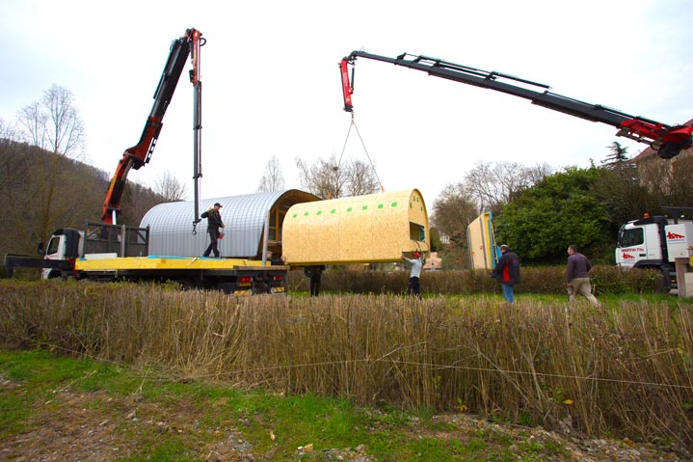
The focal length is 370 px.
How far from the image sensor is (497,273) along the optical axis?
9.51 m

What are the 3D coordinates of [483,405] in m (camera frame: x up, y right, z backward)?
(-1.62, 1.27, -3.46)

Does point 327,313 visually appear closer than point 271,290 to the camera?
Yes

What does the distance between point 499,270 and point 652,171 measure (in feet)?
53.1

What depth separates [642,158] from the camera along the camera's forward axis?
2153 cm

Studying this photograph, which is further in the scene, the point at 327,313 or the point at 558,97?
the point at 558,97

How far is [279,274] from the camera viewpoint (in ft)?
31.5

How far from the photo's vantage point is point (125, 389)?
420cm

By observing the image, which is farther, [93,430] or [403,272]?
[403,272]

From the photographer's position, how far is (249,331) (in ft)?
14.7

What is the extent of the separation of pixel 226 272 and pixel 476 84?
8.98 m

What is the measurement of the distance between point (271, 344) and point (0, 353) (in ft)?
16.0

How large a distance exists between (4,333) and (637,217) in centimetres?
2506

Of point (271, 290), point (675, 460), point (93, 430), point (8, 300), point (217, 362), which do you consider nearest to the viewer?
point (675, 460)

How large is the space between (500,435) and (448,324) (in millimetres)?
999

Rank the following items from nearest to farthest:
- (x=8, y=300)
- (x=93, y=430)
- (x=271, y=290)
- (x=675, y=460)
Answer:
(x=675, y=460) < (x=93, y=430) < (x=8, y=300) < (x=271, y=290)

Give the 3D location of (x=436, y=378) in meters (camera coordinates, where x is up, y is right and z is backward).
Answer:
(-1.40, 0.85, -3.54)

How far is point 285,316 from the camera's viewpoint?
4336 mm

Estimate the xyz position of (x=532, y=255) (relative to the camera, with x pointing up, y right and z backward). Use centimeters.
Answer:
(-148, 1143, -2292)

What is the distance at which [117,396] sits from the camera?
404cm

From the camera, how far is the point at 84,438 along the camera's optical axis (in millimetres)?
3188

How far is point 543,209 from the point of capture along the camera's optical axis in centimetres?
2312

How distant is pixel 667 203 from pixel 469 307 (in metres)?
20.8
